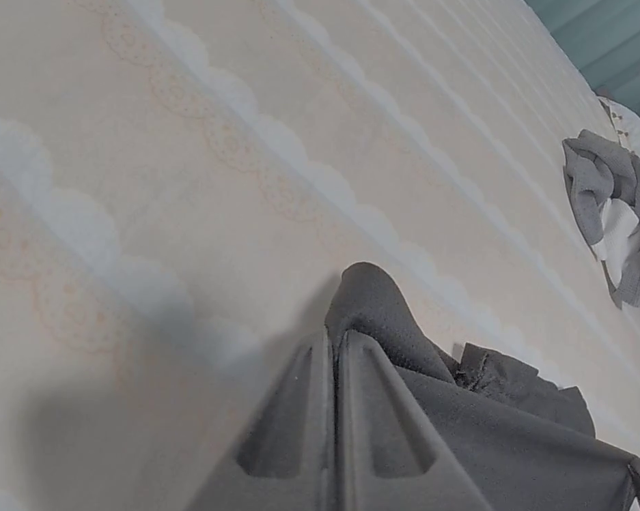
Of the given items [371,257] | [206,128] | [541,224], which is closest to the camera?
[206,128]

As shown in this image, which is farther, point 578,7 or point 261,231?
point 578,7

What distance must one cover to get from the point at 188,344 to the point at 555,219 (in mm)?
322

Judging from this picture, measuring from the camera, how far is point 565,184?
1.127ft

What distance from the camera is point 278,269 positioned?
125 mm

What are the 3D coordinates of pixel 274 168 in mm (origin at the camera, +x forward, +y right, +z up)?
(133, -18, 33)

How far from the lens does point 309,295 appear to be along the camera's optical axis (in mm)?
130

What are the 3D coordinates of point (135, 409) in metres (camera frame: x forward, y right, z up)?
(0.091, -0.049, -0.044)

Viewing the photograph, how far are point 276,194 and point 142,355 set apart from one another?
70 mm

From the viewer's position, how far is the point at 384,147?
0.569 feet

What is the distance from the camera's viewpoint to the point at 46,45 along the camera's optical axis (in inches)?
3.47

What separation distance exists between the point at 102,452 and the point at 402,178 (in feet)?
0.53

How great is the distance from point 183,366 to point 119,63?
0.10 m

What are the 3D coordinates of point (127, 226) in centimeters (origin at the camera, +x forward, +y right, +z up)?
(9.9, -5.7, 0.6)

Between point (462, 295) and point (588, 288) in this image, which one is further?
point (588, 288)

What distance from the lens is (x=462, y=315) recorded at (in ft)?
0.57

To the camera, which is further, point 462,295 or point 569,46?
point 569,46

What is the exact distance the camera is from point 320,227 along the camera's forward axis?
139 millimetres

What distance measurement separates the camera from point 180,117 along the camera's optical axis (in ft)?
0.38

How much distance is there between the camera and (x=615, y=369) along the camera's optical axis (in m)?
0.30

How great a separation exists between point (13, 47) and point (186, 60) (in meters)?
0.06

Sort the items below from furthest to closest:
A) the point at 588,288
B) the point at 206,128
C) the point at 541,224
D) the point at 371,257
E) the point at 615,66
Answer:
1. the point at 615,66
2. the point at 588,288
3. the point at 541,224
4. the point at 371,257
5. the point at 206,128

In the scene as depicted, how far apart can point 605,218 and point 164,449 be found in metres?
0.48
